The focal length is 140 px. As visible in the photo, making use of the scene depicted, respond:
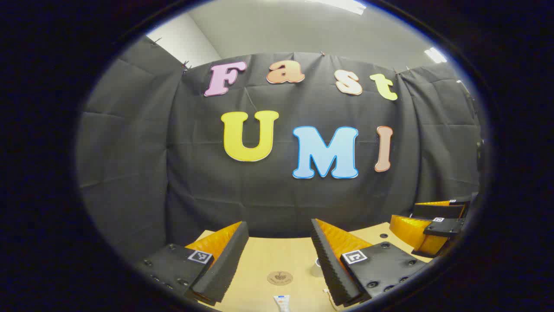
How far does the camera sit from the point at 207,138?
652 mm

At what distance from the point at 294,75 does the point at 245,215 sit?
2.908 feet

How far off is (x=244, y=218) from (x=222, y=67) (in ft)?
3.35

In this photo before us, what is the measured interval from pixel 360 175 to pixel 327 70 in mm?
684

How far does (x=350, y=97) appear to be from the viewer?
1.984ft

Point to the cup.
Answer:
(316, 268)

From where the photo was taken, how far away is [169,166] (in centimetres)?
66.8

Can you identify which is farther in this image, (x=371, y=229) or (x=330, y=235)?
(x=371, y=229)

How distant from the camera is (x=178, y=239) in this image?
2.230 feet

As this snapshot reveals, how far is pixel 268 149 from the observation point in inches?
24.90

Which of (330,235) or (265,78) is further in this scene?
(265,78)

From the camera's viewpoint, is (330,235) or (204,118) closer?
(330,235)

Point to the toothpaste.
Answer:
[282, 302]

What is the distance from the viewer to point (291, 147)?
2.065 feet

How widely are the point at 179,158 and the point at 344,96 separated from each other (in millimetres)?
997

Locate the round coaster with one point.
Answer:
(280,278)

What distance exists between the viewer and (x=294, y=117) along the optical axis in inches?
24.55

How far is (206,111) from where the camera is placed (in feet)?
2.13

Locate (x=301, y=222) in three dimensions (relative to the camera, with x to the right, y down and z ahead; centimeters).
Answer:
(13.0, 37.4, 64.0)

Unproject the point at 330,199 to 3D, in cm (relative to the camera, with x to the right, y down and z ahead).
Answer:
(26.7, 23.4, 63.0)
